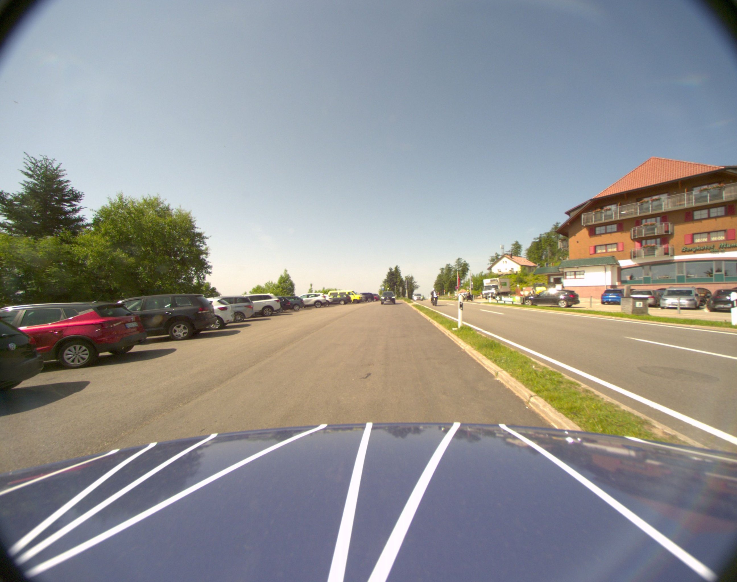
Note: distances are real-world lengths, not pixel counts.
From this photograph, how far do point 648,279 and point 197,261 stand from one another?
174 feet

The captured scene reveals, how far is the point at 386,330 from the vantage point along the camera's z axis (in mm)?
10864

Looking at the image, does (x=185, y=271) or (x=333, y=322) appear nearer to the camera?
(x=333, y=322)

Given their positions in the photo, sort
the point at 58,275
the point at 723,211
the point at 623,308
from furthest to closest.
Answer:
the point at 723,211
the point at 623,308
the point at 58,275

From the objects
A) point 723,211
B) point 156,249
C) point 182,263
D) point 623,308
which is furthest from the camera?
point 723,211

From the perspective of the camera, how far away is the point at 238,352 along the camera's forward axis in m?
7.53

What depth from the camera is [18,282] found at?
10.7 m

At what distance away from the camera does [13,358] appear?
413cm

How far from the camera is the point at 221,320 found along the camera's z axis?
486 inches

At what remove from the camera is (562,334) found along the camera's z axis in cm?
905

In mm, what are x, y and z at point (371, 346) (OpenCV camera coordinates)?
(58, 1603, 7884)

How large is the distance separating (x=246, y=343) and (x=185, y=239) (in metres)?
14.0

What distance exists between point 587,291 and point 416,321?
40.4 metres

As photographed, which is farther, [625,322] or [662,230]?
[662,230]

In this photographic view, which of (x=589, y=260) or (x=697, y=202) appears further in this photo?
(x=589, y=260)

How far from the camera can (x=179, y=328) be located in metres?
9.29

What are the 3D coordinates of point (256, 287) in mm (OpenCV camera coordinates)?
(-14748, -796, 33630)

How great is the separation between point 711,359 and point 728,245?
4290 cm

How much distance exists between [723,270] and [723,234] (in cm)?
430

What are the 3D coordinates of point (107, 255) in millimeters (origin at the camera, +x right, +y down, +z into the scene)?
(-13533, -1975, 13315)

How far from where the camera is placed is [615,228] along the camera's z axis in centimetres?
3841

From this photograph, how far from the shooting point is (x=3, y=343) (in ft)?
13.3

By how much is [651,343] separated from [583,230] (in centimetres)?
4390
